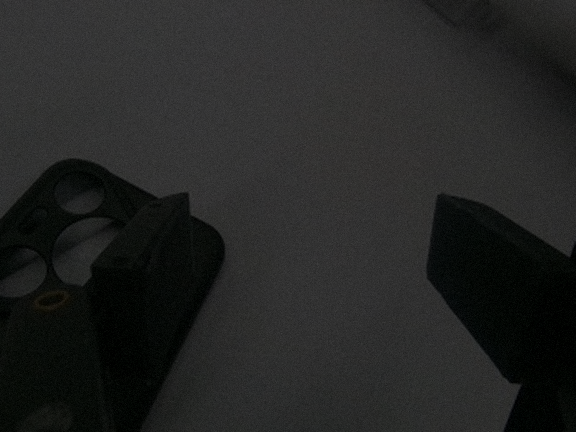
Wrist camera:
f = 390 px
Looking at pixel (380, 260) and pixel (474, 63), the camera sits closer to pixel (380, 260).
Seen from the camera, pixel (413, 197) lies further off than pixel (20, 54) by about 4.9 centimetres.
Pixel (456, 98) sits 28.4 centimetres from the camera.
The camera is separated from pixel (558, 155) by 29.8 centimetres.
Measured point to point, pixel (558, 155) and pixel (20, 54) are 35.0 centimetres apart.
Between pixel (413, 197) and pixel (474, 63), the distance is 16.1 centimetres.
